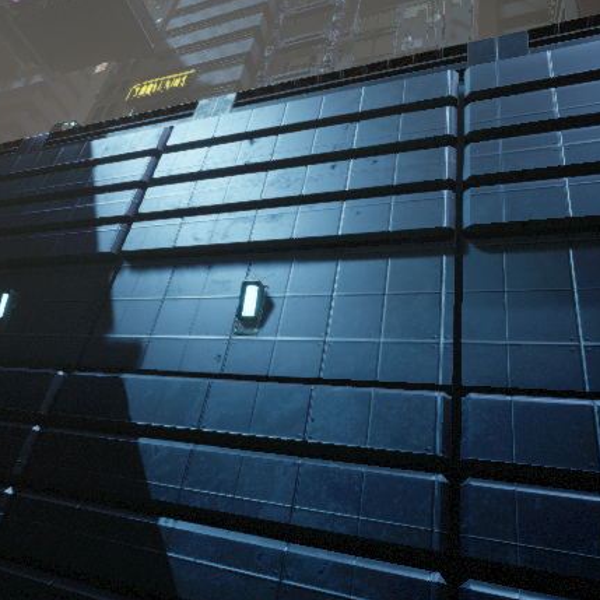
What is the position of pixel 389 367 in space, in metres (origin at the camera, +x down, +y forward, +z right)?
(0.88, 5.75, 1.14)

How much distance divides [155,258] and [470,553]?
21.8 feet

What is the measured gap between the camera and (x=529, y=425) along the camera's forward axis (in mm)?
4718

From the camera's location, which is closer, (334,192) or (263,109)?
(334,192)

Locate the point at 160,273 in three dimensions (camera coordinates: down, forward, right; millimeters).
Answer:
(-458, 7980, -2526)

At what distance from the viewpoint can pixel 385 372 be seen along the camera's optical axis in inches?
225

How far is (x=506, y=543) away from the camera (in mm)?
4197

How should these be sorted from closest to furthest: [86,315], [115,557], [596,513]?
[596,513] → [115,557] → [86,315]

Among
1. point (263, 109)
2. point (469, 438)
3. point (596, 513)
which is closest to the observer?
point (596, 513)

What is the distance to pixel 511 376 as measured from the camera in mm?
5259

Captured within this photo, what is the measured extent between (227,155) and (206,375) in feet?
14.8

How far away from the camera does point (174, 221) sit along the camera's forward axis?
8.30 meters

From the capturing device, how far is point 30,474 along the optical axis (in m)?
6.18

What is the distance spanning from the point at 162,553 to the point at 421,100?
7.97 m

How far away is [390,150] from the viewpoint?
25.3ft

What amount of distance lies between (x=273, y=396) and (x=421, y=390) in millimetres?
1849

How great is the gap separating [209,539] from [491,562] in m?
3.00

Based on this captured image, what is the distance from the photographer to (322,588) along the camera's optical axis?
440 centimetres

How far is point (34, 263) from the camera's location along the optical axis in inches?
359

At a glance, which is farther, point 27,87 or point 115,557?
point 27,87

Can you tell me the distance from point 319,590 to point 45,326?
6.70m

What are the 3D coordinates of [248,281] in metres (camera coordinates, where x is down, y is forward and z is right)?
(-0.26, 7.00, -0.82)

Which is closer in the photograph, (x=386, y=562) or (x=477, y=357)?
(x=386, y=562)
